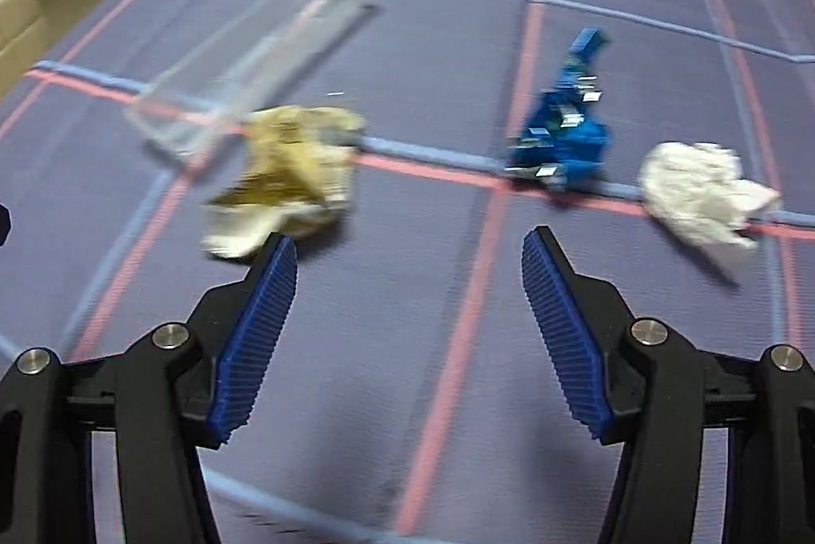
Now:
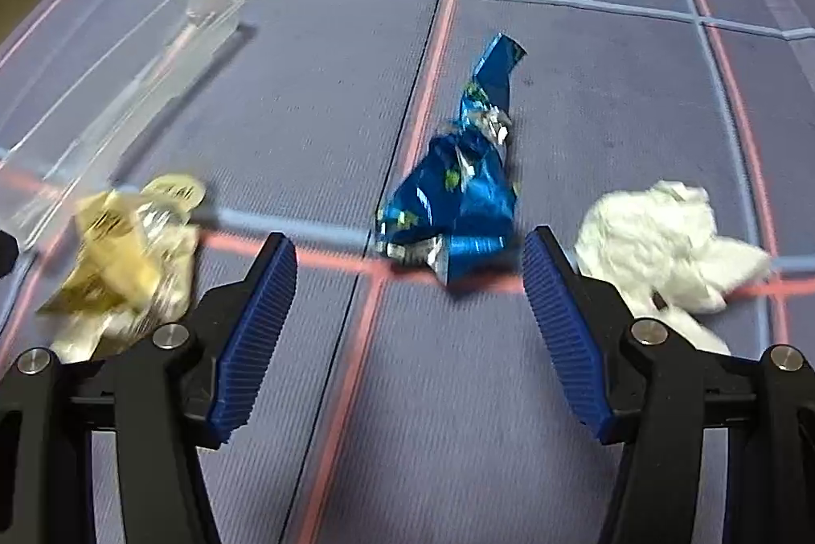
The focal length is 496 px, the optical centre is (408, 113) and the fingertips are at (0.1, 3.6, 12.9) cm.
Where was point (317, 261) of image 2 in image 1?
[451, 178]
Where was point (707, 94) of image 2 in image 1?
[732, 94]
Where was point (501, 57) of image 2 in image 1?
[594, 43]
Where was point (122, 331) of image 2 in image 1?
[307, 214]
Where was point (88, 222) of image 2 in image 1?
[267, 129]
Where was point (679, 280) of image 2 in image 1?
[717, 199]
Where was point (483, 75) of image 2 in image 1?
[584, 52]
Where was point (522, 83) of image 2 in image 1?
[598, 69]
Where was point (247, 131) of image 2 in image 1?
[383, 83]
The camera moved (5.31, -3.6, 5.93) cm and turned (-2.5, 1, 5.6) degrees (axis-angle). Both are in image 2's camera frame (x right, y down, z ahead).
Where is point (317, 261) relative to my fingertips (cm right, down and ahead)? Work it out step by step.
In image 1: (451, 178)
Lens distortion: small
With the camera's turn undone = (451, 178) rotated by (2.5, -1, -5.6) degrees = (447, 152)
Parallax in x = 447 - 317 = 130 px
Pixels from centre = 447 - 408 = 39 px
Depth = (focal length × move right - pixels from centre × move ahead) / parallax = (496 × 5.31 - 39 × 5.93) / 130 = (2633.76 - 231.27) / 130 = 2402.49 / 130 = 18.5 cm
Right of the camera ≈ -3.6 cm
Down from the camera ≈ 5.8 cm
From the fingertips = (right, down, depth) - fingertips = (-3.6, 5.8, 18.5) - (0.1, 3.6, 12.9) = (-3.7, 2.2, 5.6) cm
If I closed now, would that point be between the fingertips? no
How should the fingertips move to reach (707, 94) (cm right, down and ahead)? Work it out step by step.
In image 1: (732, 94)
Lens distortion: too large to triangulate
Estimated depth ≈ 22.3 cm
Right of the camera ≈ 15.5 cm
Down from the camera ≈ -1.0 cm
From the fingertips = (right, down, depth) - fingertips = (15.5, -1.0, 22.3) - (0.1, 3.6, 12.9) = (15.4, -4.6, 9.4) cm
If I closed now, would that point be between the fingertips? no
